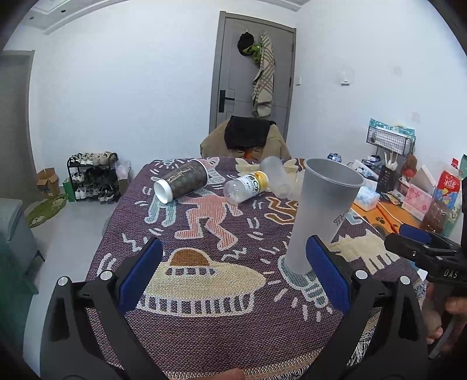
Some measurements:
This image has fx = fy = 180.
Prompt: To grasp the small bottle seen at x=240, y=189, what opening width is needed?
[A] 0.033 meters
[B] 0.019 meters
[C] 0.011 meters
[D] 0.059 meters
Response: D

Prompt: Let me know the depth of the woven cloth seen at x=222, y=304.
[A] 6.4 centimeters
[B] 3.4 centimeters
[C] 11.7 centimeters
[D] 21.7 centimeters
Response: D

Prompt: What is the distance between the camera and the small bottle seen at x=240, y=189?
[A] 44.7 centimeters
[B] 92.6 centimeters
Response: A

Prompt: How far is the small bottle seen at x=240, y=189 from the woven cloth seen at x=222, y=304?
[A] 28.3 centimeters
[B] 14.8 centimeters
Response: A

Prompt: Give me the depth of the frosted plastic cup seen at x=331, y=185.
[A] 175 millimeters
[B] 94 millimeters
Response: A

